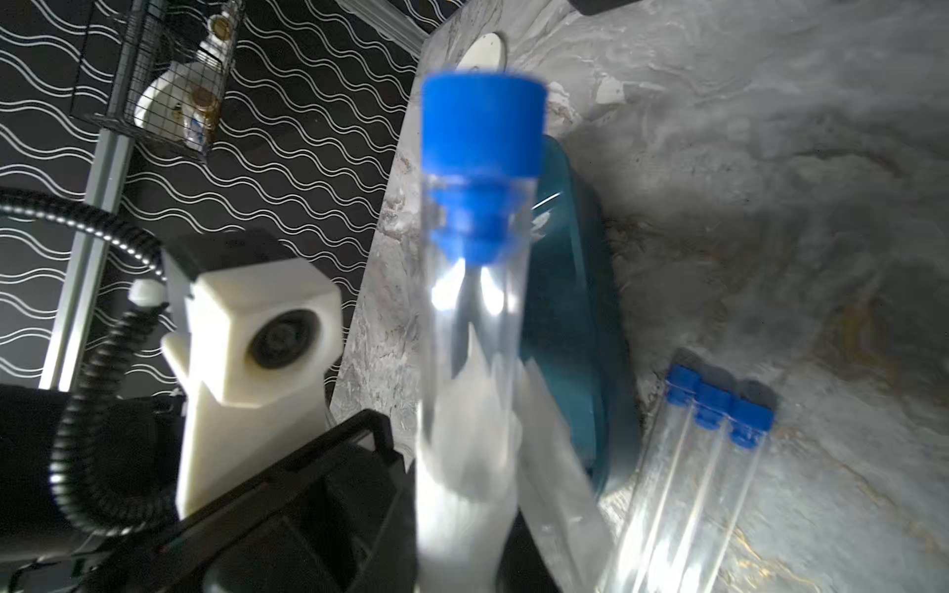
Give me the longest visible dimension of the blue cap near column 753, row 418.
a) 2.0 cm b) 1.0 cm c) 4.0 cm
a)

I'd like the distance from the camera to the blue cap near column 753, row 418.
a) 24.2 cm b) 15.8 cm c) 37.1 cm
b)

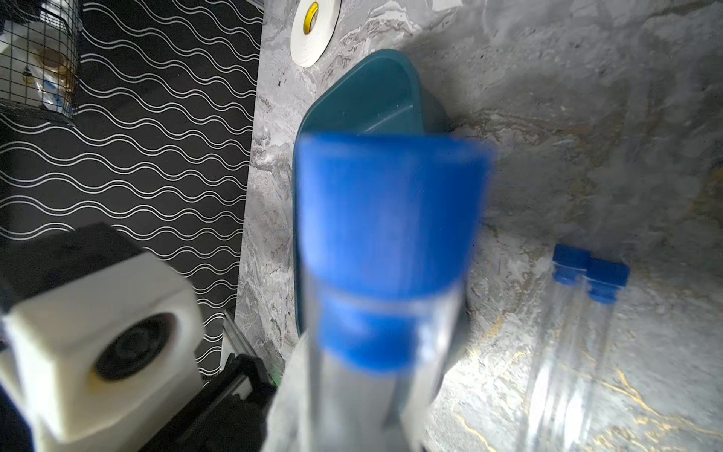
I'd like the distance from the camera to the blue cap near column 608, row 274.
a) 13.1 cm b) 3.6 cm c) 6.9 cm
a)

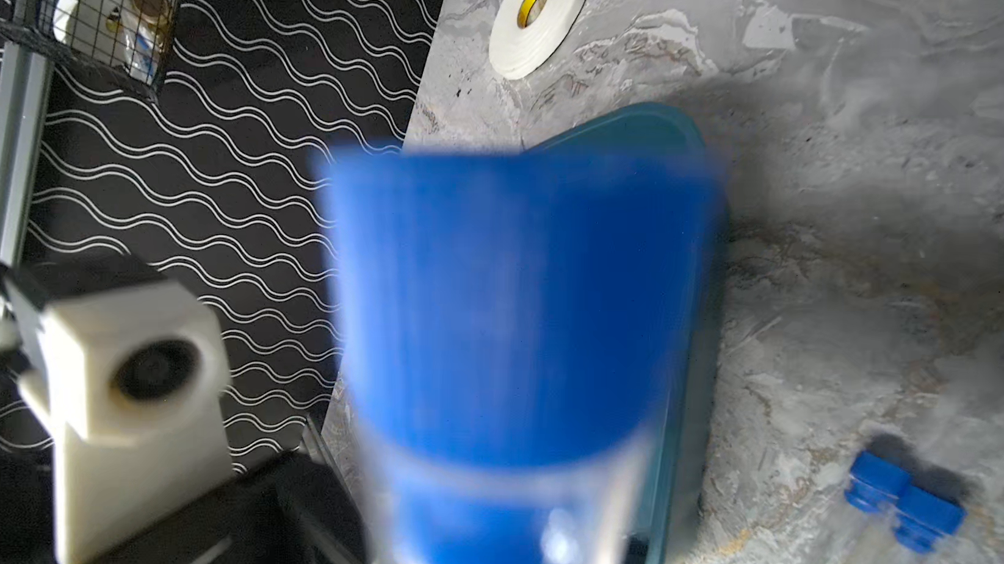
I'd like the distance from the camera to the blue cap near column 931, row 516.
a) 14.5 cm b) 25.9 cm
a)

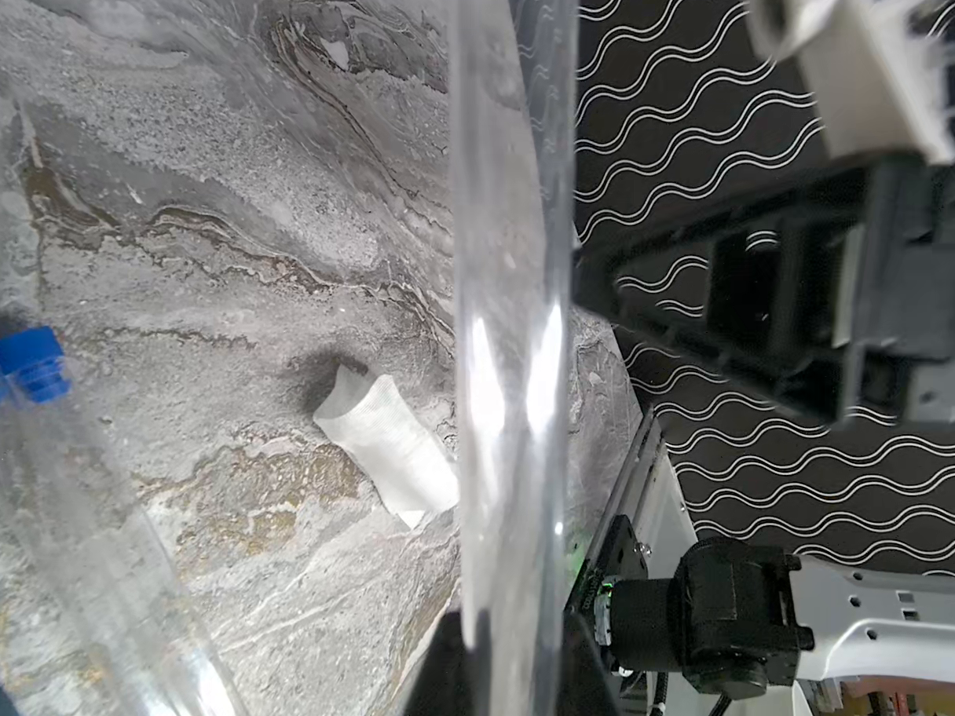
I'd like the distance from the camera to the white tissue.
a) 62.9 cm b) 39.6 cm c) 100.0 cm d) 24.9 cm
d)

